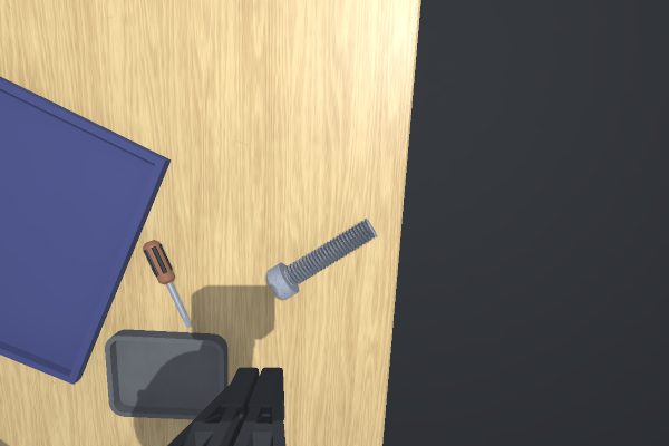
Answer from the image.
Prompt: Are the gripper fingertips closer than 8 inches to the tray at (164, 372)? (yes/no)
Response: No.

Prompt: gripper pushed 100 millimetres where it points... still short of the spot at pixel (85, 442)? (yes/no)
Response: Yes.

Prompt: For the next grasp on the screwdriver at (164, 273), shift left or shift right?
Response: Left.

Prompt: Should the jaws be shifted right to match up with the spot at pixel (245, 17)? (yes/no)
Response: No.

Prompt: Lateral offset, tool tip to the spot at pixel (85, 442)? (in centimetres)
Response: Left 24.8 centimetres.

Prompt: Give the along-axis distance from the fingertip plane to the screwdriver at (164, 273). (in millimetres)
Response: 244 millimetres.

